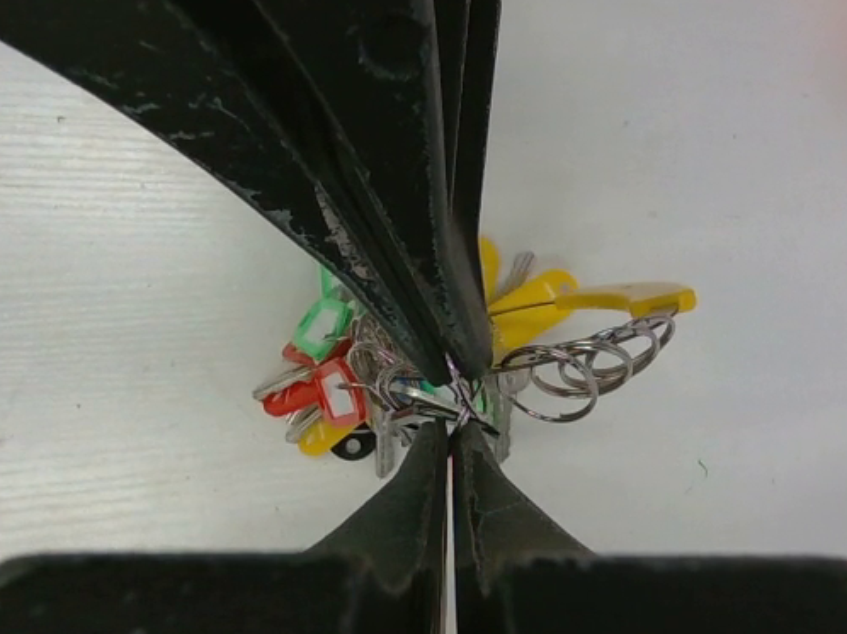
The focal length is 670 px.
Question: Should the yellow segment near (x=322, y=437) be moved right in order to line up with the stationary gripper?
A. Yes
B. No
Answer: A

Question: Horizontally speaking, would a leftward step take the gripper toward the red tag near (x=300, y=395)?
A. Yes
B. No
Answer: A

